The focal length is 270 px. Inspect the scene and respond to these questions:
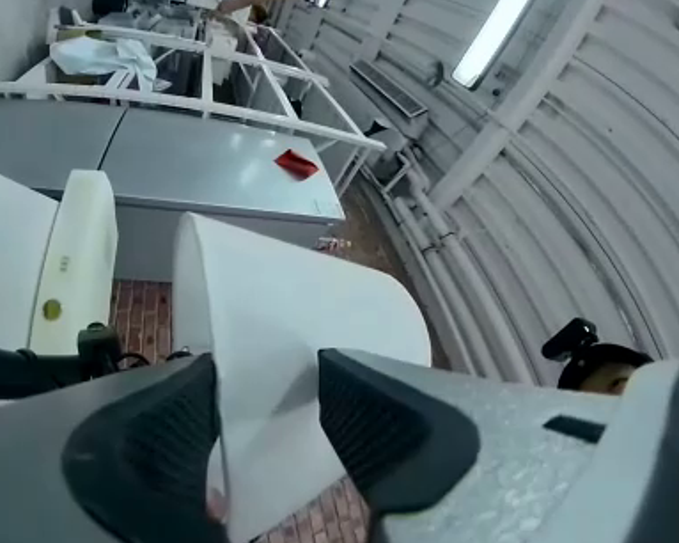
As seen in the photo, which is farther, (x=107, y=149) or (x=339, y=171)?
(x=339, y=171)

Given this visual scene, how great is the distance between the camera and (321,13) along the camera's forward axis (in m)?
3.49

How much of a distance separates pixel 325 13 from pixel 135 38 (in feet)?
13.60

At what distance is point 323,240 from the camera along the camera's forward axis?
1206 mm

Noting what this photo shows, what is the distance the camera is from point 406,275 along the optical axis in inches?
83.31

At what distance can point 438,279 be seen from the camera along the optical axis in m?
1.86

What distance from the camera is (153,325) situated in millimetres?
981

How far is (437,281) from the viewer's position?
1873 millimetres

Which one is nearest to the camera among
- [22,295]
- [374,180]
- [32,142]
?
[22,295]

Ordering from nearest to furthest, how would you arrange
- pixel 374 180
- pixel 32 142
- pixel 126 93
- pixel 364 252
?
1. pixel 32 142
2. pixel 126 93
3. pixel 364 252
4. pixel 374 180

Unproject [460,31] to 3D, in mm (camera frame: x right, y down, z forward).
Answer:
(1236, -2041, 1835)

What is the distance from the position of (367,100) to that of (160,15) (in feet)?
7.21

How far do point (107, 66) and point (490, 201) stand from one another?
99.97 inches

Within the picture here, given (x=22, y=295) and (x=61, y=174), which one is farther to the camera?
(x=61, y=174)

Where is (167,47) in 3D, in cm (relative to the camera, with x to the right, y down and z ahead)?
(-106.9, -148.0, 113.4)

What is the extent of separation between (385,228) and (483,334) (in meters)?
1.13

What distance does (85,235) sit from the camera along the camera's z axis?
0.27 meters

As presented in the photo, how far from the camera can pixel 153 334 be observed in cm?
96.8

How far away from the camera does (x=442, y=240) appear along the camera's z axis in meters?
1.83

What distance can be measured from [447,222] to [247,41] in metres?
2.60

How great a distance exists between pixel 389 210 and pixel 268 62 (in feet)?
5.19

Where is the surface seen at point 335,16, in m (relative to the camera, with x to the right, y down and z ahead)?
(0.200, -4.022, 3.212)

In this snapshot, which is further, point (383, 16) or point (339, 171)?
point (383, 16)
